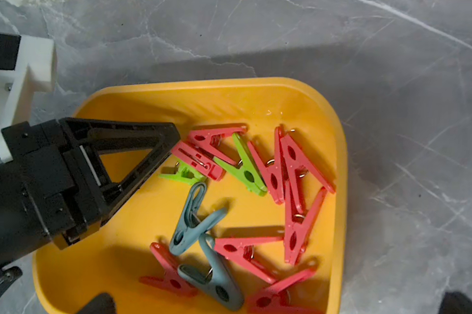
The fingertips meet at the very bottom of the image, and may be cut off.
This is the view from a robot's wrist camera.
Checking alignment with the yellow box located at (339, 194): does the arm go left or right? Right.
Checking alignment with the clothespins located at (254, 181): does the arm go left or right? Left.
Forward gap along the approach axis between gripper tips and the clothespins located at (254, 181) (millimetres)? 154 mm.
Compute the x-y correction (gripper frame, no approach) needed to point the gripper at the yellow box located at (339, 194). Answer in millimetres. Right by 37 mm, then down by 25 mm.
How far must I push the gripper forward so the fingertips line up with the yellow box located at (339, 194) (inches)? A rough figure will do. 3 in.
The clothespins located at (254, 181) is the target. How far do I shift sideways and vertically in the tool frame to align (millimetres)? Left by 14 mm, then down by 69 mm.
